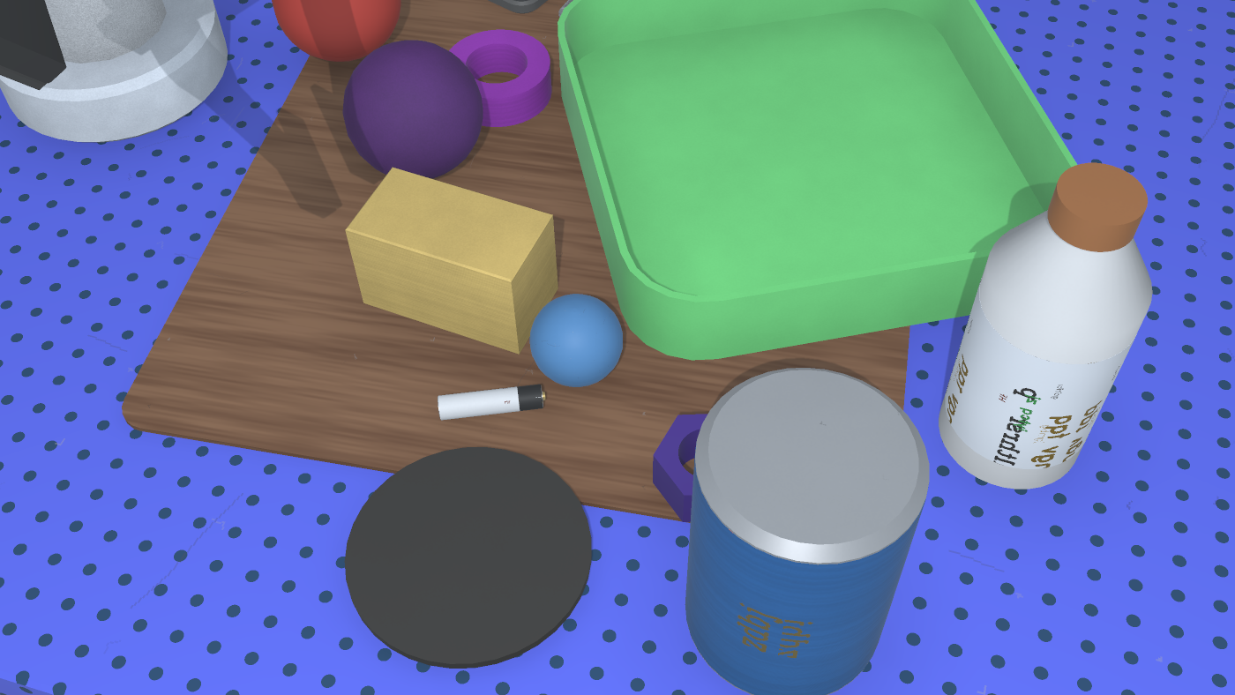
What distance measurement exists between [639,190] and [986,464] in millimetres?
215

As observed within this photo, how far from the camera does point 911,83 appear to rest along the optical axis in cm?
68.1

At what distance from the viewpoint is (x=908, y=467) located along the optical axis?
405 mm

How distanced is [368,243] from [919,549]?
262 mm

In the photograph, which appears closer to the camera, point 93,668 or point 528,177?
point 93,668

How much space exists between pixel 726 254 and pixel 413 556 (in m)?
0.206

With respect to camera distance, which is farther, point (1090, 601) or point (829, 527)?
point (1090, 601)

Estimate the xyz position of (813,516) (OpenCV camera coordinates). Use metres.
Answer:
(0.060, 0.051, 0.395)

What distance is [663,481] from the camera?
519mm

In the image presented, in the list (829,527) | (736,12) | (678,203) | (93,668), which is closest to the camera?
(829,527)

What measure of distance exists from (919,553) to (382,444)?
224 millimetres

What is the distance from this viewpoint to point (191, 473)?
1.774 feet

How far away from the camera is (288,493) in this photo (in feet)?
1.752

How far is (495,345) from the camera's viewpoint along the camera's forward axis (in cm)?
57.6

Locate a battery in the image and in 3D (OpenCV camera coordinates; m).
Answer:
(490, 401), at (-0.053, 0.023, 0.547)

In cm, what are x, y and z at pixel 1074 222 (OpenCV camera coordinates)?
(15.4, -4.2, 43.6)

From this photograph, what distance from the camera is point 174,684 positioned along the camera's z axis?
19.00 inches

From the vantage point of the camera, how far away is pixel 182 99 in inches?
26.27
